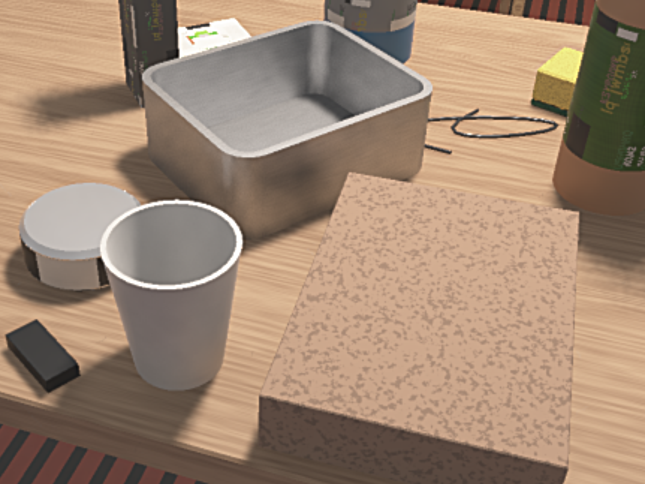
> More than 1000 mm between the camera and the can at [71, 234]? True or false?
false
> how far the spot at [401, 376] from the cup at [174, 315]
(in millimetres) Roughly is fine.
128
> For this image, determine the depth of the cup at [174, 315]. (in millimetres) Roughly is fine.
488
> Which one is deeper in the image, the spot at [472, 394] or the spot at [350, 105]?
spot at [350, 105]
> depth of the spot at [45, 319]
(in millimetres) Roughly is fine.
579
